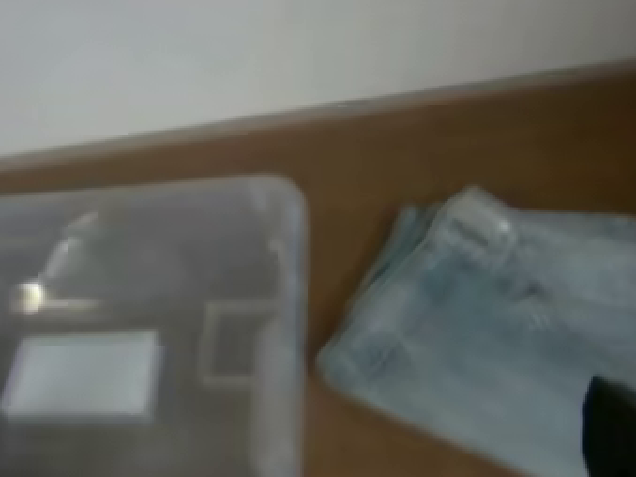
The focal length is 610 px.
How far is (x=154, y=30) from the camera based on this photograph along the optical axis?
0.586m

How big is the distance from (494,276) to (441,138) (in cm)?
20.0

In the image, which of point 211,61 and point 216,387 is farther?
point 211,61

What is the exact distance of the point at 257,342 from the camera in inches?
19.23

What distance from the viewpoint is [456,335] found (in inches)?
17.16

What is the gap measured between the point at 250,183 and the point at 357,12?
0.269 meters

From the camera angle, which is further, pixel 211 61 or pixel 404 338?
pixel 211 61

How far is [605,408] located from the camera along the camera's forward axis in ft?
0.312

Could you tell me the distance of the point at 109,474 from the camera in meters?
0.432

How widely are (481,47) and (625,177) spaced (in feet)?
0.618

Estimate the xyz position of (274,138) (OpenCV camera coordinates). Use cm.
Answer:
(-4.8, -10.8, 65.0)

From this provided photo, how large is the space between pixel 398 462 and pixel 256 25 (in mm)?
415

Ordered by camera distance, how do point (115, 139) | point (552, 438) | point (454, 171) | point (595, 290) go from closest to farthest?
point (552, 438) < point (595, 290) < point (454, 171) < point (115, 139)

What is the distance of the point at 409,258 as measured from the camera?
1.555 ft

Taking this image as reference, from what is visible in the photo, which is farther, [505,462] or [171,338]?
[171,338]

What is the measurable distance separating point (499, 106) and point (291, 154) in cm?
22.0

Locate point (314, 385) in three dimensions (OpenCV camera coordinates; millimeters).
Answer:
(-4, 109, 464)

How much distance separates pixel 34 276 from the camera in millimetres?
506

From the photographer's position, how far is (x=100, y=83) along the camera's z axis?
2.050 feet

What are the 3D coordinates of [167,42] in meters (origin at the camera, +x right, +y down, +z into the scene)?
(-0.153, -0.200, 0.597)

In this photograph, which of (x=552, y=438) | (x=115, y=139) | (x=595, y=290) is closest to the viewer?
(x=552, y=438)

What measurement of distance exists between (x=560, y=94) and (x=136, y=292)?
465 mm

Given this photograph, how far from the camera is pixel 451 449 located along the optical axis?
0.426 m
